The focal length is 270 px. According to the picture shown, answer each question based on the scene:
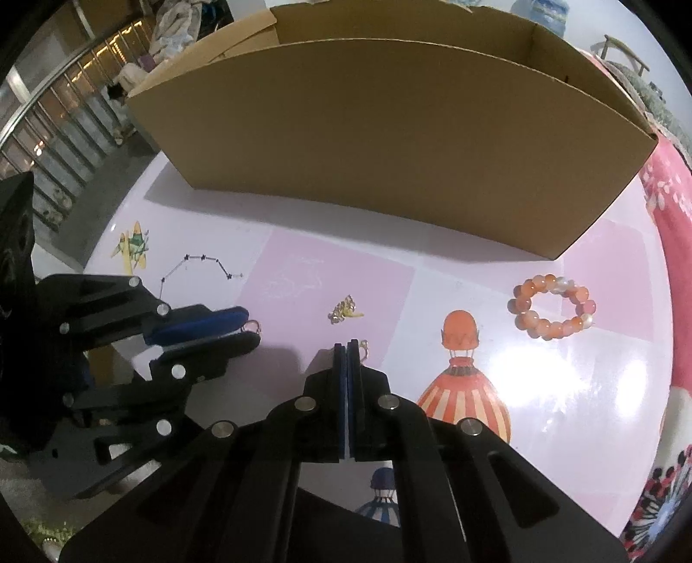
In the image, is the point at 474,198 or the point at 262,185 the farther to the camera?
the point at 262,185

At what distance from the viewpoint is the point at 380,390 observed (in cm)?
8.6

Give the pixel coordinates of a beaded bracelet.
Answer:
(552, 305)

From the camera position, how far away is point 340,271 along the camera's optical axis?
152 millimetres

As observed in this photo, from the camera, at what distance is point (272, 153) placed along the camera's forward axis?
13.4 cm

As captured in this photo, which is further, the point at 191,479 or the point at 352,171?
the point at 352,171

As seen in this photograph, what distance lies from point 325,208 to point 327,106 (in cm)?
8.0

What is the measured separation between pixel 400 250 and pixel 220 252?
0.394 ft

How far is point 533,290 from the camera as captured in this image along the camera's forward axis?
0.410ft

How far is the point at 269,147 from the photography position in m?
0.13

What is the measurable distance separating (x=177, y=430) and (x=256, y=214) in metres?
0.15

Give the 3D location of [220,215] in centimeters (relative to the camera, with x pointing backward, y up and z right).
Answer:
(-18.4, 5.4, -9.4)

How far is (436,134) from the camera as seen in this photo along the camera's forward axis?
0.09 meters

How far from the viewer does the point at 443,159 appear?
0.338 ft

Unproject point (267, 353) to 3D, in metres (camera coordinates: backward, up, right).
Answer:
(-0.140, -0.037, -0.042)

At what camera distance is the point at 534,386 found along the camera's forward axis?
0.11m

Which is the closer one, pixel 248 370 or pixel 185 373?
pixel 185 373

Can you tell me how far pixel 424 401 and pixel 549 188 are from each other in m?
0.12
